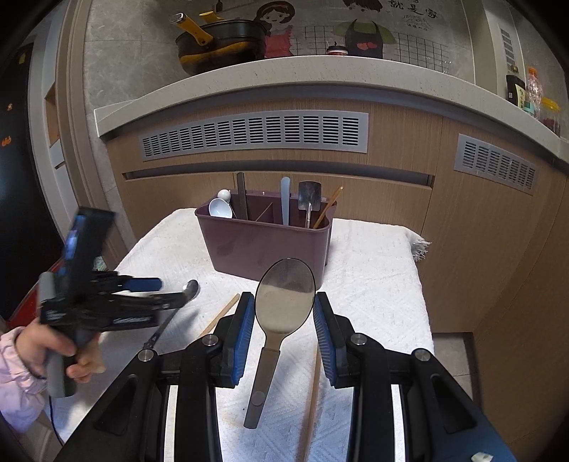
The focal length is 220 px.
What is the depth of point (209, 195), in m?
0.530
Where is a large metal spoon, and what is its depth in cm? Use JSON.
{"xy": [286, 301], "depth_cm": 11.9}
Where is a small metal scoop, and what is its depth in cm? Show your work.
Position in the image: (308, 199)
Opposite edges: (298, 204), (320, 204)
Apparent size = 320 − 298 = 22 px
Physical size ≈ 3.2 cm
Distance = focal length × physical size ÷ apparent size = 220 × 3.2 ÷ 22 = 32.0 cm
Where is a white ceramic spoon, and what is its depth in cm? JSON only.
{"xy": [219, 207], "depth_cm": 32.3}
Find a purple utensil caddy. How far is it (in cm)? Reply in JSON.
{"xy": [262, 245], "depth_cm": 27.8}
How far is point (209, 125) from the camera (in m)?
0.420
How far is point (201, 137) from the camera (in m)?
0.440
